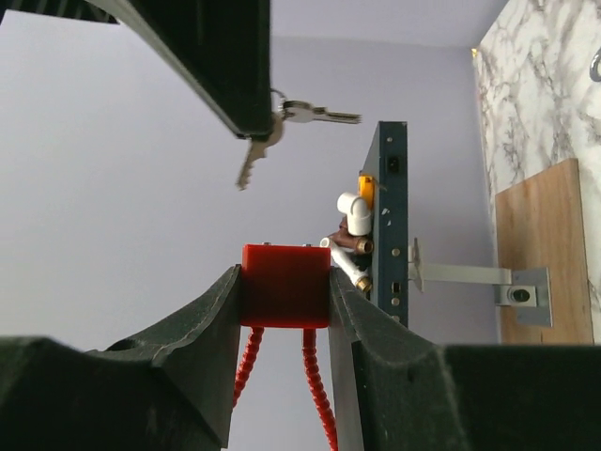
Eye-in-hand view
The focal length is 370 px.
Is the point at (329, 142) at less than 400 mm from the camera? No.
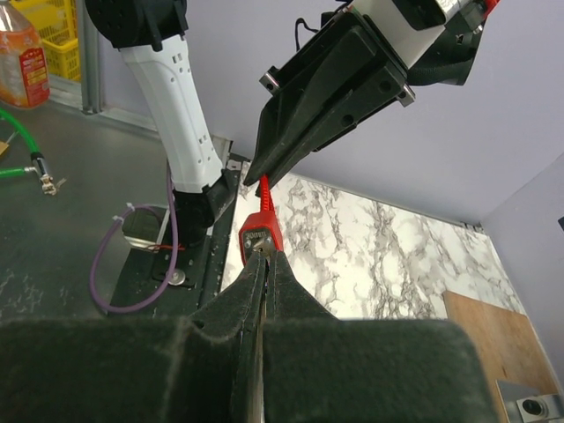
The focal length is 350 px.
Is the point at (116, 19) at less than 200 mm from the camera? No.
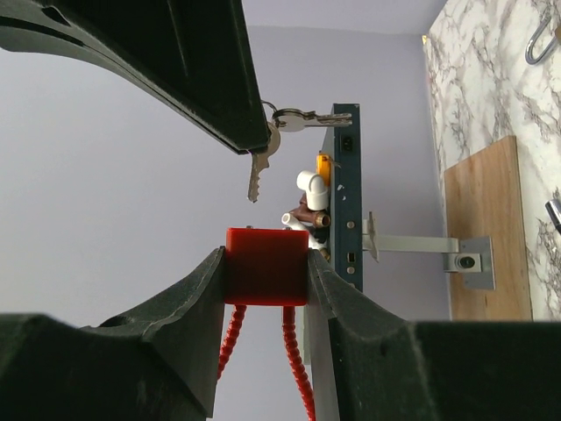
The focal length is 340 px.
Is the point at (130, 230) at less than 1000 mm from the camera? Yes.
